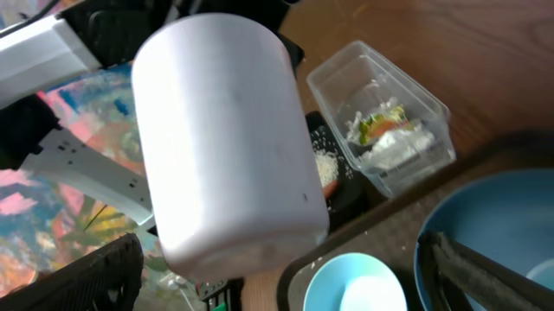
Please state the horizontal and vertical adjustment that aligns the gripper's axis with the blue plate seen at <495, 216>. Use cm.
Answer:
23.8 cm to the right / 11.5 cm down.
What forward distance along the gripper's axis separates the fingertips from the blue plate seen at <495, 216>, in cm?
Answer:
17.6 cm.
